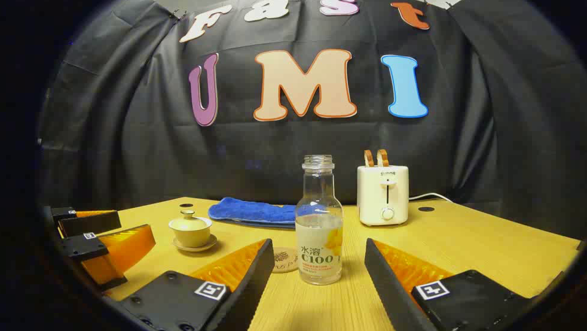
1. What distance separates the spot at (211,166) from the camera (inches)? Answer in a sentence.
From the viewpoint of this photo, the spot at (211,166) is 29.8 inches away.
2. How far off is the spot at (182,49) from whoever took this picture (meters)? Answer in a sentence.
Seen from the camera, the spot at (182,49) lies at a depth of 0.738 meters.
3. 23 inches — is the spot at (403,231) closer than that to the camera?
yes
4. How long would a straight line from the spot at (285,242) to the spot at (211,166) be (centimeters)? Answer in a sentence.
The actual distance between the spot at (285,242) and the spot at (211,166) is close to 52.7 centimeters.
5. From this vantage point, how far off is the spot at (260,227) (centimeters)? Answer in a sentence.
Measured from the camera, the spot at (260,227) is 47.8 centimeters away.
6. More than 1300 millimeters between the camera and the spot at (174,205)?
no
